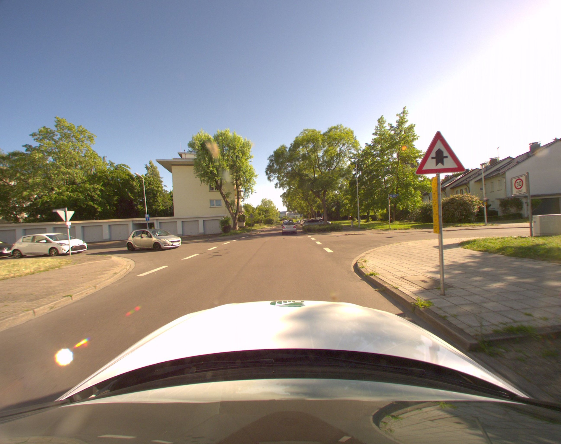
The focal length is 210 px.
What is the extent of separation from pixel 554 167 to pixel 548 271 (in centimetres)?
3660

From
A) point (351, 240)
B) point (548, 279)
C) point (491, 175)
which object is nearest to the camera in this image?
point (548, 279)

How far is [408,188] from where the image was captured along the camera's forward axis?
28.0 metres

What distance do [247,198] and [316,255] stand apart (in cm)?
2833

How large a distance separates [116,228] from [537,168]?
5582 cm

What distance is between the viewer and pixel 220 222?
103 ft

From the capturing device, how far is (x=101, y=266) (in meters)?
8.64

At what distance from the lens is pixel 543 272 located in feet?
14.4

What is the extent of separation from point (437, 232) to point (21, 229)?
45.3m

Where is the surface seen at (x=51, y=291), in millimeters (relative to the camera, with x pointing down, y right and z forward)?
(1745, -5813, 5232)

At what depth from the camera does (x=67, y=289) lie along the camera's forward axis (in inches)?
214

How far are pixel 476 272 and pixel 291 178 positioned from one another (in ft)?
83.5

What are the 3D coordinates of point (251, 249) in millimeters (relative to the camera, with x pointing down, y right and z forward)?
(1598, -1843, 11877)

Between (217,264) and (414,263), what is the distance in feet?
21.9

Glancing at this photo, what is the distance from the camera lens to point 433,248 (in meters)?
8.21

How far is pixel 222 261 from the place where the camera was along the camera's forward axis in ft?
28.5

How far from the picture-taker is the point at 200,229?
1207 inches

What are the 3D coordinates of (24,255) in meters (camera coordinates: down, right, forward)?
(2.20, -16.86, 13.60)

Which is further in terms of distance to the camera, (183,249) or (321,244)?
(183,249)

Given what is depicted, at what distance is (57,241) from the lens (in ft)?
45.1

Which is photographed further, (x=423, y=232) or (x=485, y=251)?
(x=423, y=232)

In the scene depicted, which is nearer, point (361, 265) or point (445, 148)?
point (445, 148)

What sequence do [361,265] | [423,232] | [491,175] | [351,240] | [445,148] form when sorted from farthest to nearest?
1. [491,175]
2. [423,232]
3. [351,240]
4. [361,265]
5. [445,148]
